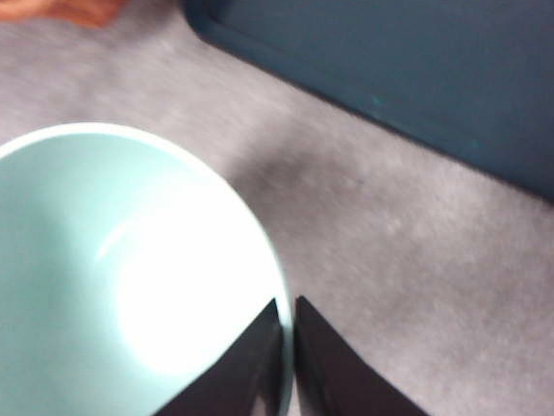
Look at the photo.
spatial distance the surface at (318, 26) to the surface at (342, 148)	0.067 m
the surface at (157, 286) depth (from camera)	0.173 m
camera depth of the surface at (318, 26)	0.224 m
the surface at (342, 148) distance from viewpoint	0.210 m
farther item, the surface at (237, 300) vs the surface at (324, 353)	The surface at (237, 300)
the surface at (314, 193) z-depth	0.209 m
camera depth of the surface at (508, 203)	0.185 m
